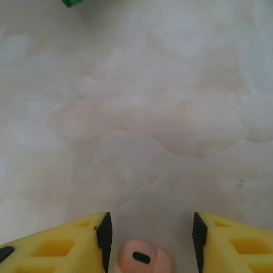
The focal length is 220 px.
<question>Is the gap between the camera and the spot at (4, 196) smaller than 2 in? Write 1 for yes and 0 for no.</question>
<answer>0</answer>
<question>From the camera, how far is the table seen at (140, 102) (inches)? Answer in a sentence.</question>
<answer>I'd estimate 4.1 in.</answer>
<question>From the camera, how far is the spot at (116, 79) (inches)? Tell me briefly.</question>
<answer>Close to 4.2 in.</answer>
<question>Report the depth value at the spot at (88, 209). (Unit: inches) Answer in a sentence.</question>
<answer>It's about 4.0 in away.</answer>
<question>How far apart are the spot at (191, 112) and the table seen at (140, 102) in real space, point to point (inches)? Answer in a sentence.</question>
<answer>They're about 0.9 in apart.</answer>
